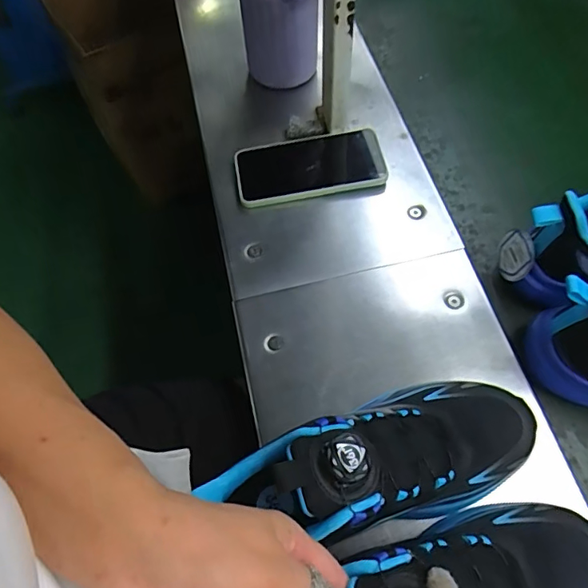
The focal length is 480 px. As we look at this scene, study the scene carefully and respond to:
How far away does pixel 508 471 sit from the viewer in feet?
1.116

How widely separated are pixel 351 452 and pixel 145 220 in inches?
50.15

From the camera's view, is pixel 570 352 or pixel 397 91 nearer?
pixel 570 352

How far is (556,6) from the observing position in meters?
0.620

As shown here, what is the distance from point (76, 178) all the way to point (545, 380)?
1.377 metres

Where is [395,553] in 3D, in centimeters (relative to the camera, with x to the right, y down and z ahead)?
(5.7, 14.6, 27.0)

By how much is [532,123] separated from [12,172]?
1.439 m

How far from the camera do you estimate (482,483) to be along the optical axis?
0.333 m

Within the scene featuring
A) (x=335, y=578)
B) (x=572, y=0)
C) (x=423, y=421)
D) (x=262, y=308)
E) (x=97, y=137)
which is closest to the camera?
(x=335, y=578)

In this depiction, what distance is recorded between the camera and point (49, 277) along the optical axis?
1.526 metres

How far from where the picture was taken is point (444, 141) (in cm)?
58.4

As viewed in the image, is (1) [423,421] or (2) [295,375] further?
(2) [295,375]

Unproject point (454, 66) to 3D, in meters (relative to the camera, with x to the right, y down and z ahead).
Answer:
(0.215, -0.304, 0.642)

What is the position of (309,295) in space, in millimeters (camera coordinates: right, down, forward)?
(15, 2, 470)

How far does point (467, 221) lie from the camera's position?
525 mm

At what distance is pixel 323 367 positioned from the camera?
43.0 cm

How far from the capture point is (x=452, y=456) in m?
0.321

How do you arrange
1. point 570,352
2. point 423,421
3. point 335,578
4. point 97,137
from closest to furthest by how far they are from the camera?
1. point 335,578
2. point 423,421
3. point 570,352
4. point 97,137

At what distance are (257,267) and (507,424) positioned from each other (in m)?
0.272

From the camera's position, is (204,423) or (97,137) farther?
(97,137)

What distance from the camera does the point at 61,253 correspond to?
4.895ft

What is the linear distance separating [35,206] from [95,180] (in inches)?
8.05

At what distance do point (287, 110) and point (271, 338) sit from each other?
0.298 metres
